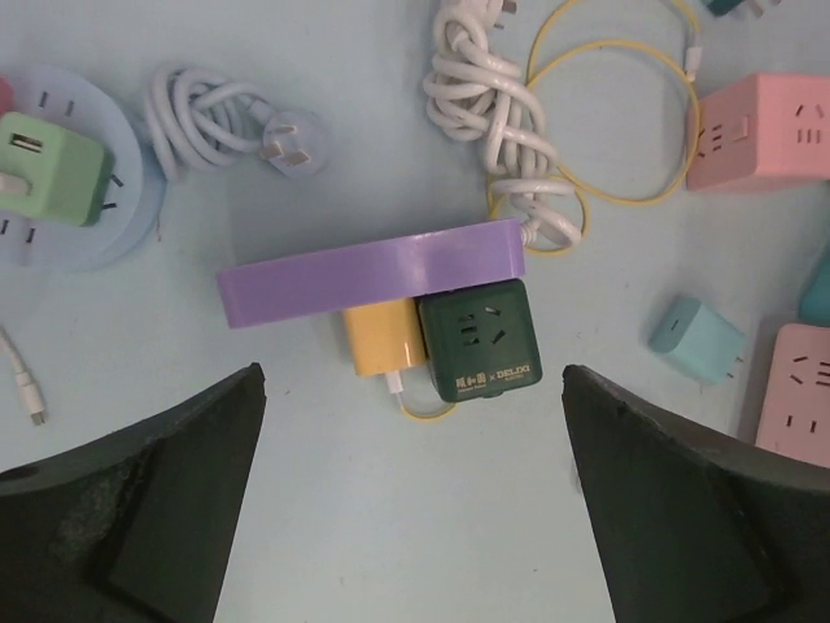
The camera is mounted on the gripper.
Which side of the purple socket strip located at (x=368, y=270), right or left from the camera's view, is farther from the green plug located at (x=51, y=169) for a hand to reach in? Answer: Right.
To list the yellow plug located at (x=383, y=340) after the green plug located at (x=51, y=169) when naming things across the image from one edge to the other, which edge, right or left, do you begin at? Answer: Left.
